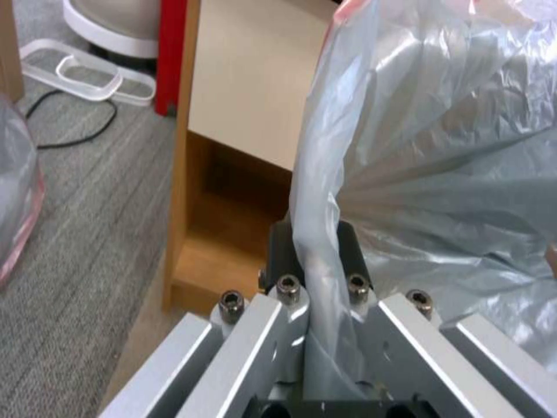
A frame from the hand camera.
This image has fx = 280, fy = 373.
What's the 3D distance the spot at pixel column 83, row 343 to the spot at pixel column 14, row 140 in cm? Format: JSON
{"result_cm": 28.3}
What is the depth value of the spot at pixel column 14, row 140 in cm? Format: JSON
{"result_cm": 46.8}
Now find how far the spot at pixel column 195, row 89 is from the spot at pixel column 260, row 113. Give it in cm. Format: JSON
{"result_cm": 7.3}
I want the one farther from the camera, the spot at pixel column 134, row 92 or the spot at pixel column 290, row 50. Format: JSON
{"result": "spot at pixel column 134, row 92"}
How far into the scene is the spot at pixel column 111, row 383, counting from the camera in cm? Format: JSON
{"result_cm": 40.2}
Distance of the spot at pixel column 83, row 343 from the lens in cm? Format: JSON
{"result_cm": 41.9}
